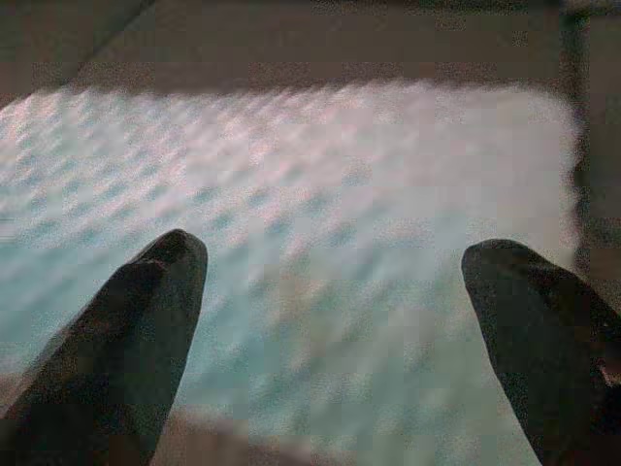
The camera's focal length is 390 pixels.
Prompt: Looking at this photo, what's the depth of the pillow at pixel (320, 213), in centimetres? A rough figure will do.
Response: 16 cm.

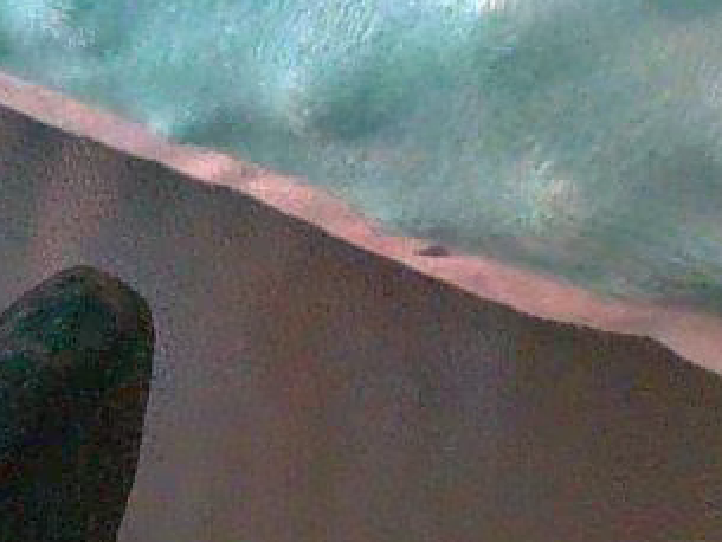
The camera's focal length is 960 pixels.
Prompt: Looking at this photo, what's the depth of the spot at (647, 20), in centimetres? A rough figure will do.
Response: 8 cm.

